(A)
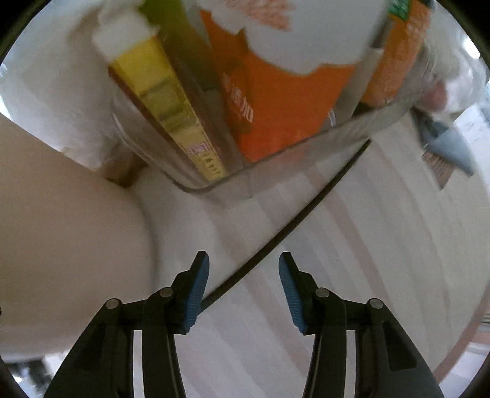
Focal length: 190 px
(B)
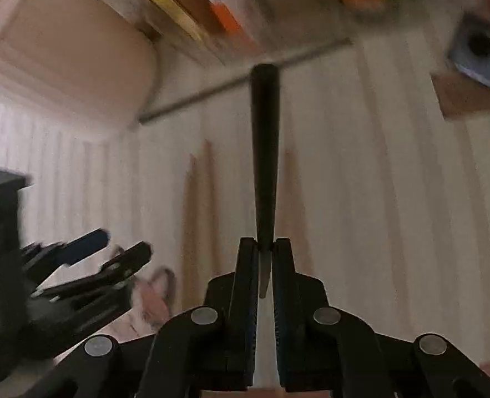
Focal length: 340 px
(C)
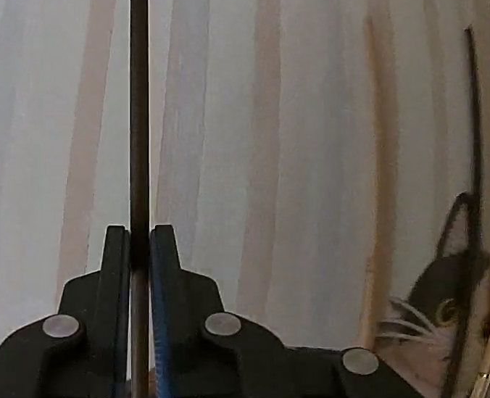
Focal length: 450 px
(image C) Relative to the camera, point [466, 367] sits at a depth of 19.5 centimeters.
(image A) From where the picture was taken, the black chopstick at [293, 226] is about 15.1 centimeters away.
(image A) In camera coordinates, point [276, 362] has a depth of 11.9 centimeters.
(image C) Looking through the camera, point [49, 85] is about 15.6 centimeters away.
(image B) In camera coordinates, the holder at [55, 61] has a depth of 26.0 centimeters.
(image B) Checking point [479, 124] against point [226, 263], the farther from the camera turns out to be point [226, 263].
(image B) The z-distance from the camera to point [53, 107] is 29.5 centimeters.
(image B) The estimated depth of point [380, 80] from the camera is 24.8 centimeters.
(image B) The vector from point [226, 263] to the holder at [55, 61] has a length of 23.8 centimeters.
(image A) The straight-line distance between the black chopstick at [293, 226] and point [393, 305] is 13.4 centimeters.
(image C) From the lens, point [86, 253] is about 15.8 centimeters away.
